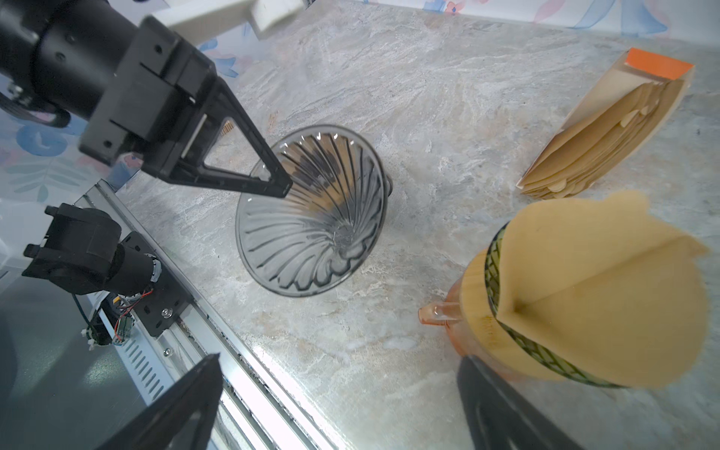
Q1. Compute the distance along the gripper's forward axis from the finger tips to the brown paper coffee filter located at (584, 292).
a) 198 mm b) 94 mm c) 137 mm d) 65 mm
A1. d

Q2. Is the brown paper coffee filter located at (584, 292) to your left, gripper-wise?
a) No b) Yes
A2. a

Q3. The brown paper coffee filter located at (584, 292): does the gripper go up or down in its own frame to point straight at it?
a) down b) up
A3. a

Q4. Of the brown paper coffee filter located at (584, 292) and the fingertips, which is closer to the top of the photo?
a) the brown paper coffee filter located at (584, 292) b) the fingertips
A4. a

